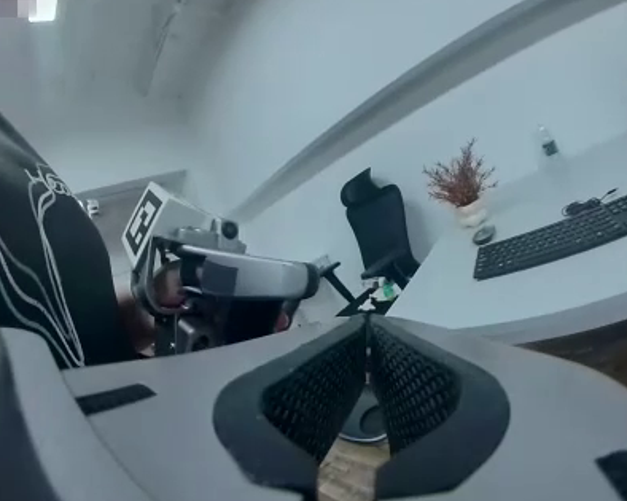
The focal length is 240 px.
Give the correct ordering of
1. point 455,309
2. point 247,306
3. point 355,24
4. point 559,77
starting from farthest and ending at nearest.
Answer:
point 355,24
point 559,77
point 455,309
point 247,306

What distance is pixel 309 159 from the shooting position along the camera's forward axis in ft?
5.61

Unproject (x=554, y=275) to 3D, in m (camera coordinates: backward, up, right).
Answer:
(-0.272, -0.061, 0.376)

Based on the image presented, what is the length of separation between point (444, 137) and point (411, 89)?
326 millimetres

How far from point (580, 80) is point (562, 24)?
0.28m

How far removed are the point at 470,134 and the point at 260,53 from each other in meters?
1.59

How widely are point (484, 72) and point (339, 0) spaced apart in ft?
3.00

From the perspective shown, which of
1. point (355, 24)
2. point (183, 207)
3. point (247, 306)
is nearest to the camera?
point (247, 306)

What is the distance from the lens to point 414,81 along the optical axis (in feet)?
3.24

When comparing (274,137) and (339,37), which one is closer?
(339,37)

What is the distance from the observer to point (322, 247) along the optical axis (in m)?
1.99

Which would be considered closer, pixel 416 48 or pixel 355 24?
pixel 416 48

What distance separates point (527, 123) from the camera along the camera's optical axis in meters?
0.72

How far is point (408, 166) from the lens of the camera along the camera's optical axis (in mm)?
1228

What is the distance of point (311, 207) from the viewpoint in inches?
74.60

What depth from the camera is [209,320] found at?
0.640 feet

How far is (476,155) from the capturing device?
94.9cm

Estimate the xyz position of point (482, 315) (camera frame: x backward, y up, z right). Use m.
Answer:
(-0.326, -0.116, 0.261)

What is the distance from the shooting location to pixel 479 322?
1.048 ft

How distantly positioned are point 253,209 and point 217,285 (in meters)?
2.39

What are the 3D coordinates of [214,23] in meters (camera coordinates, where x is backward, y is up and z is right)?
(-1.621, 1.983, -1.053)

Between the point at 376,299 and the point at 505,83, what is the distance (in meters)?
1.35

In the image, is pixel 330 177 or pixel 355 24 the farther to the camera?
pixel 330 177
